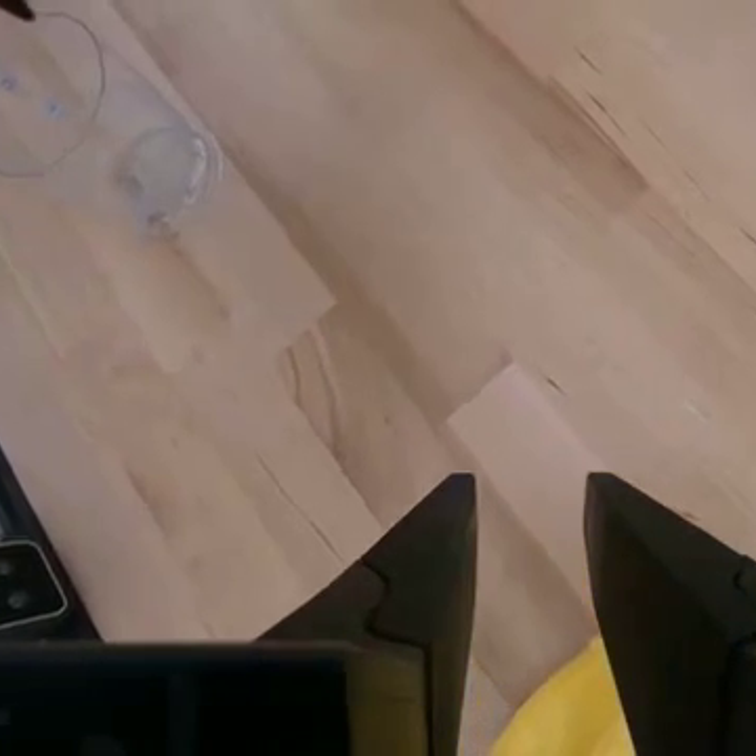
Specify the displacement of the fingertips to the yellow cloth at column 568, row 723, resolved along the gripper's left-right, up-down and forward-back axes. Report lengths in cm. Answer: right by 2.3 cm, down by 15.0 cm, forward by 9.5 cm
